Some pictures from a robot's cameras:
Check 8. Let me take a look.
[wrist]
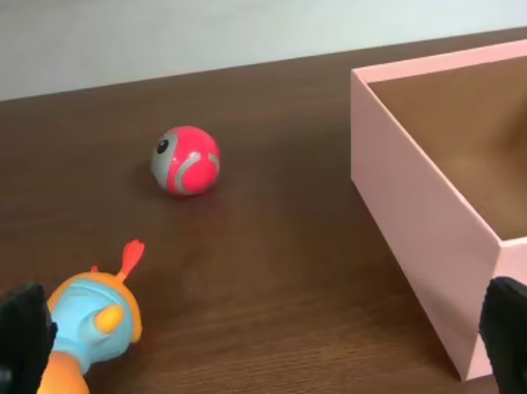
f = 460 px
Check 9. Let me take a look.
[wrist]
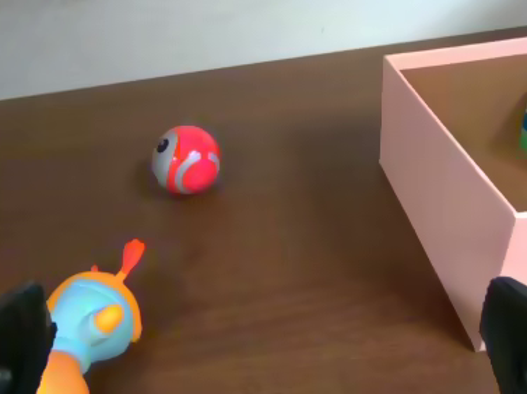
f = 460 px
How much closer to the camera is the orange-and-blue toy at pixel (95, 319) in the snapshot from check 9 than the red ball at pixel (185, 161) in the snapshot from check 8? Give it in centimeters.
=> 13.0 cm
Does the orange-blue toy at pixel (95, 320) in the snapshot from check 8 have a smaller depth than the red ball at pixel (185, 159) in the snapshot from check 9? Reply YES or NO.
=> YES
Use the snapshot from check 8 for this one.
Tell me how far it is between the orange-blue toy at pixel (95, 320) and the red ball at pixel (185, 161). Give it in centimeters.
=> approx. 15.5 cm
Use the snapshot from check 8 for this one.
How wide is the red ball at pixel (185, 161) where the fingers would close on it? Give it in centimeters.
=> approx. 5.8 cm
